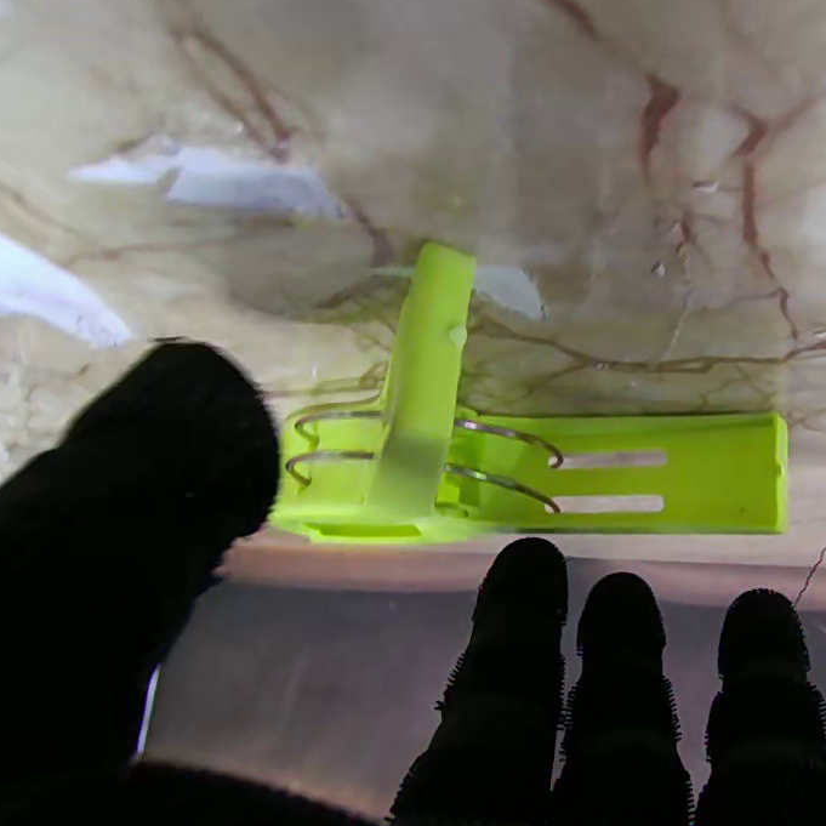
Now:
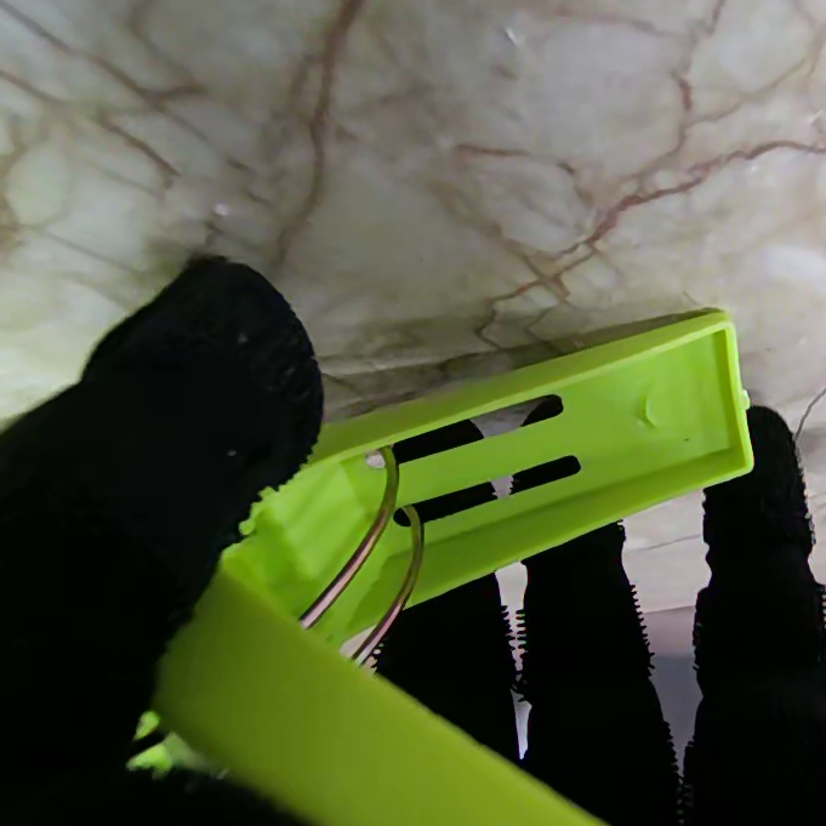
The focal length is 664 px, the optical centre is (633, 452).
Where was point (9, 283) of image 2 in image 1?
[345, 398]
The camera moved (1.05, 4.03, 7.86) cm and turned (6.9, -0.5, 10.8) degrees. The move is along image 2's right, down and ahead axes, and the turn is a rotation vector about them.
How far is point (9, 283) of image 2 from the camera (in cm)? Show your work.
In image 1: (345, 398)
Lens distortion: too large to triangulate
Estimated depth: about 8.1 cm
